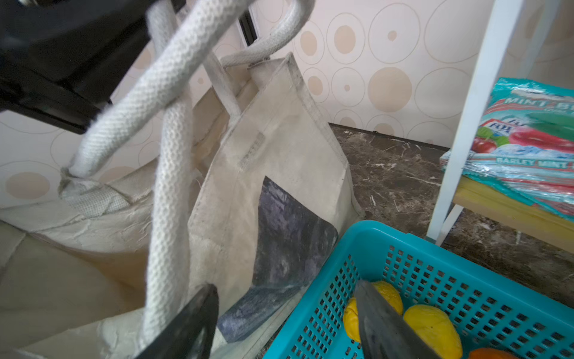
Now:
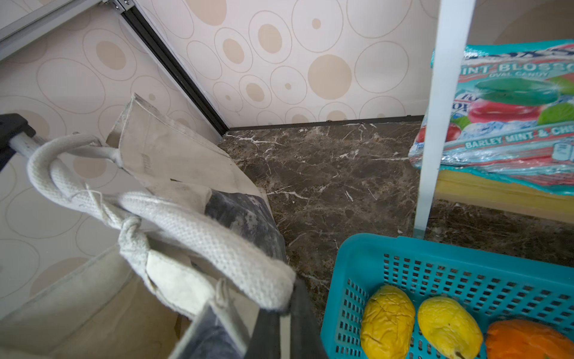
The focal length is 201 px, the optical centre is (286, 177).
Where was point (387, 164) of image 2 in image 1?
[420, 184]
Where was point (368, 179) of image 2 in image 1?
[396, 192]
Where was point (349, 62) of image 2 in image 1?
[413, 80]
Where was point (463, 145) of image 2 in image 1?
[494, 159]
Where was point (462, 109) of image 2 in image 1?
[504, 130]
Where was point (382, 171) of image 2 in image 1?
[413, 189]
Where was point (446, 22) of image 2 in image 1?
[493, 25]
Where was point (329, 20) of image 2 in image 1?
[405, 35]
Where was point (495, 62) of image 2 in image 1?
[555, 100]
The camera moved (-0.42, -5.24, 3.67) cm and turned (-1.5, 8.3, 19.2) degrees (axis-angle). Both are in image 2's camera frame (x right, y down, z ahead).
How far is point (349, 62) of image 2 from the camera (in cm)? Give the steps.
Match in image 1: (413, 80)
Lens distortion: small, but non-square pixels can throw off triangulation
Estimated depth ≈ 43.4 cm
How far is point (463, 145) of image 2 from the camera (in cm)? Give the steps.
Match in image 1: (494, 159)
Lens distortion: small
Corrected for the turn = (494, 159) rotated by (1.5, -8.3, -19.2) degrees = (427, 101)
Shift in y = 101 - 145 = -44 px
Pixels from centre = 101 - 177 = -76 px
Depth = (focal length · move down - pixels from centre · move ahead) / shift = (201 · (-5.24) - (-76) · 3.67) / (-44) = (-1053.24 - (-278.92)) / (-44) = -774.32 / (-44) = 17.6 cm
